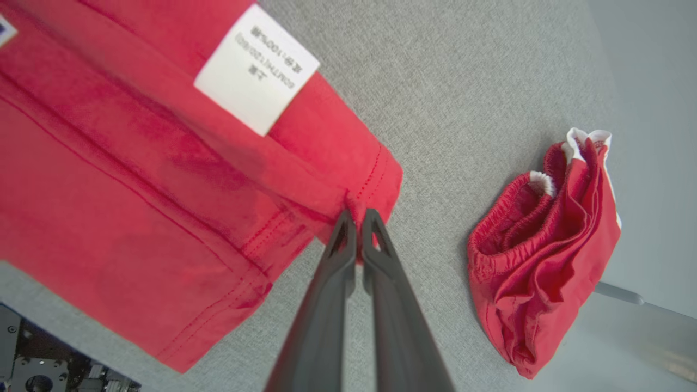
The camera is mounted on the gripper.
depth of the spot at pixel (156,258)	0.118 metres
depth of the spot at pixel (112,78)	0.102 metres
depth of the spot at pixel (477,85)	0.178 metres
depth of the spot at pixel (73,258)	0.109 metres
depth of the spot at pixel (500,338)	0.223 metres
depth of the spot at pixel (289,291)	0.152 metres
